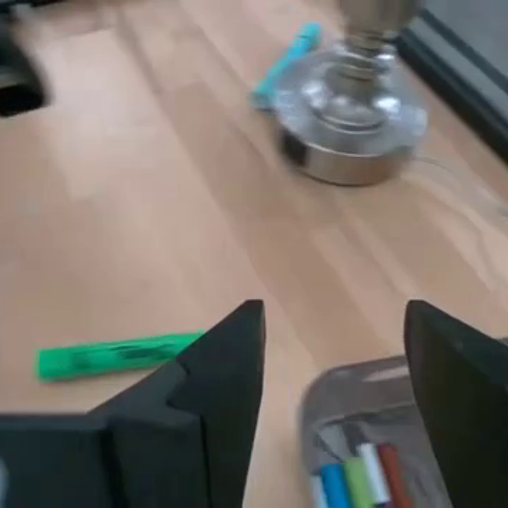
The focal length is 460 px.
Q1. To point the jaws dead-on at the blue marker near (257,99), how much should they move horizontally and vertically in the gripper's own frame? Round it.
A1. left: 4 centimetres, up: 4 centimetres

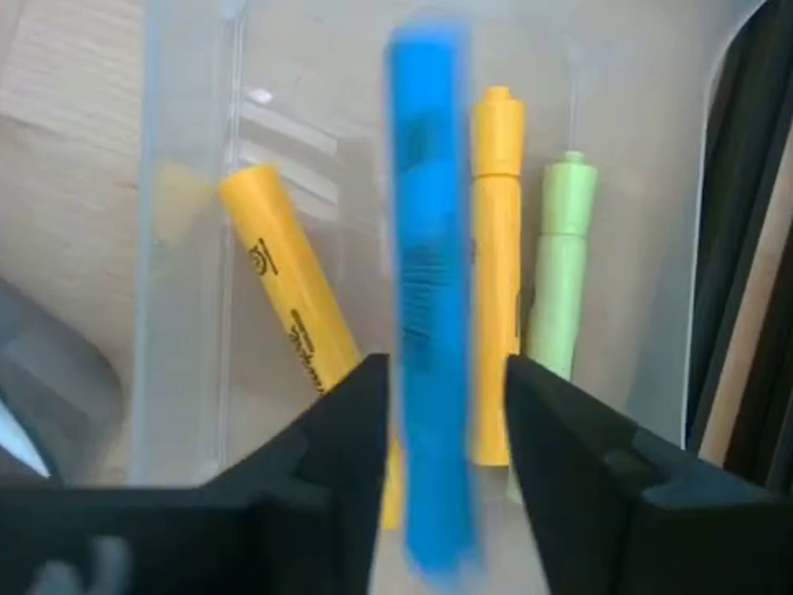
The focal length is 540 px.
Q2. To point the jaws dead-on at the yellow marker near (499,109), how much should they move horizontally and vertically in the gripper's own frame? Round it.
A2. right: 2 centimetres, up: 5 centimetres

